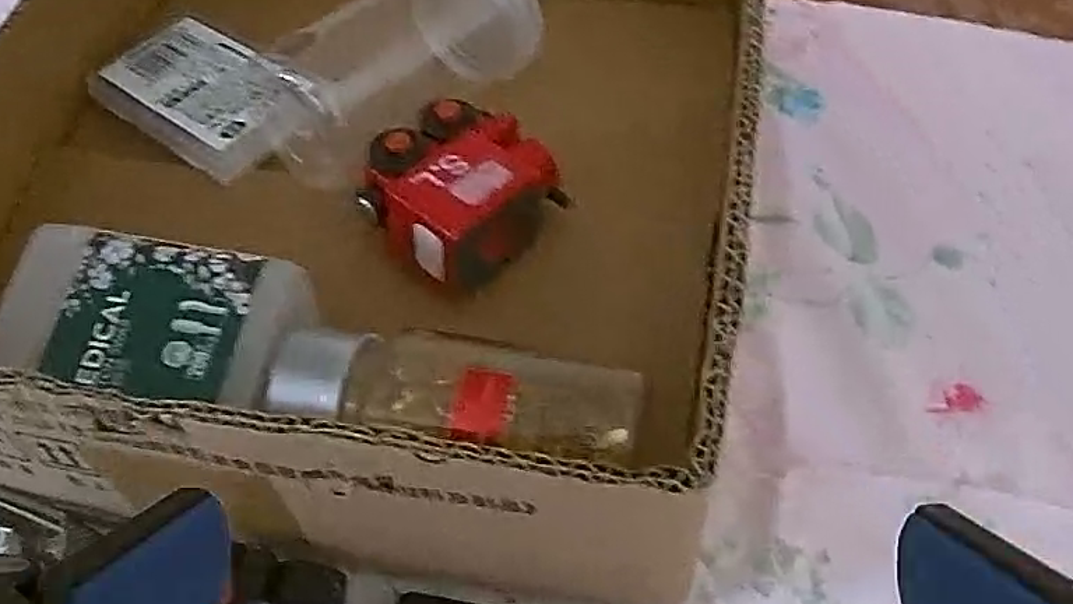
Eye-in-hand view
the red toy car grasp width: 2.1 in
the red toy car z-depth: 11.5 in
